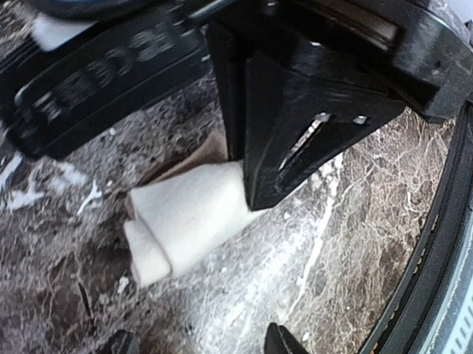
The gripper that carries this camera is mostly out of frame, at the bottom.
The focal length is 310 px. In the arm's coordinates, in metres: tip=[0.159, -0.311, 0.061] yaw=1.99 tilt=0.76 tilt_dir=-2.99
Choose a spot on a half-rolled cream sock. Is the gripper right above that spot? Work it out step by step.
Half-rolled cream sock: pixel (187, 213)
Where the gripper would land: (173, 318)
Offset right in the picture ≈ 0.000 m
Offset up in the picture ≈ 0.045 m
Picture right, in the arm's axes = (cos(yaw), sin(yaw)) = (cos(1.99), sin(1.99)) = (-0.407, 0.913)
Picture up, in the arm's axes = (-sin(yaw), cos(yaw)) = (-0.913, -0.407)
Move = offset right × picture right + offset up × picture up = 0.000 × (-0.407, 0.913) + 0.045 × (-0.913, -0.407) = (-0.041, -0.018) m
New position = tip + move = (0.159, -0.311) + (-0.041, -0.018) = (0.118, -0.329) m
Length of the move = √((-0.041)² + (-0.018)²) = 0.045 m
Lined up (within 0.02 m)? 0.045 ≥ 0.02, so no
